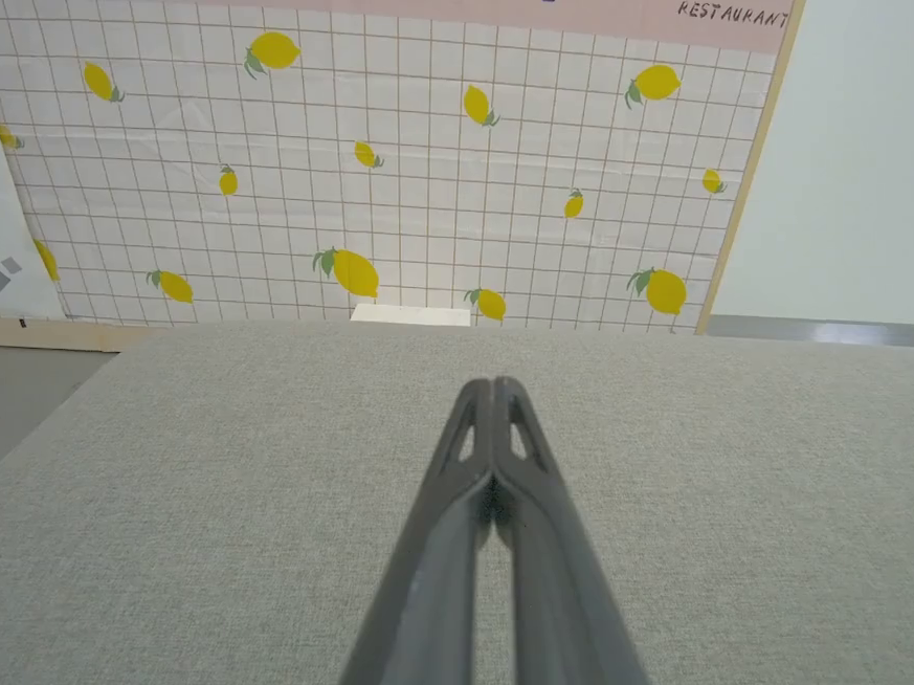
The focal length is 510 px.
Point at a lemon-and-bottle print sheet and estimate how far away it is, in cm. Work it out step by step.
Location: (286, 163)
Endpoints: (10, 166), (747, 166)
Size in the image = 747 - 10 = 737 px
Real size: about 125.3 cm
Depth = focal length * real size / size in the image = 510 * 125.3 / 737 = 86.7 cm
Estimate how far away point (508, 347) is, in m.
0.432
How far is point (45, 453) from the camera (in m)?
0.314
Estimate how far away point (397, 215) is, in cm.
89.8
